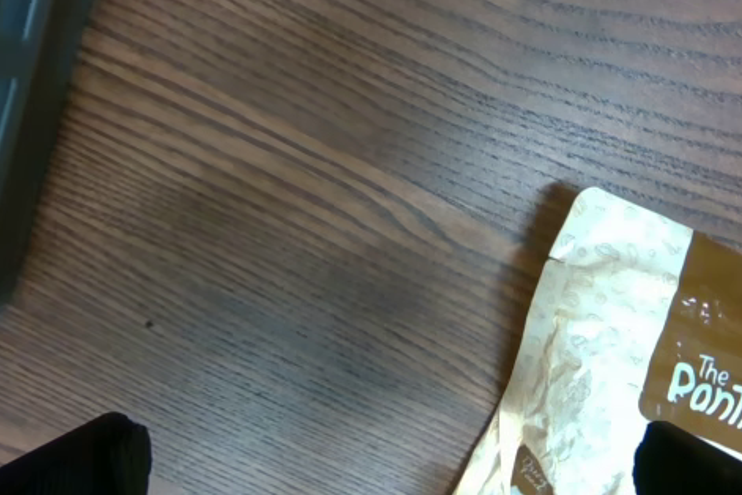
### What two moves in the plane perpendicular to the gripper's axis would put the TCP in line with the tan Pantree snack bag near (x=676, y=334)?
The sideways and vertical offset from the gripper's axis to the tan Pantree snack bag near (x=676, y=334) is 99 mm to the right and 26 mm down.

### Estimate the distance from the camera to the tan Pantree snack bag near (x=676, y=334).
The distance between the lens and the tan Pantree snack bag near (x=676, y=334) is 172 mm.

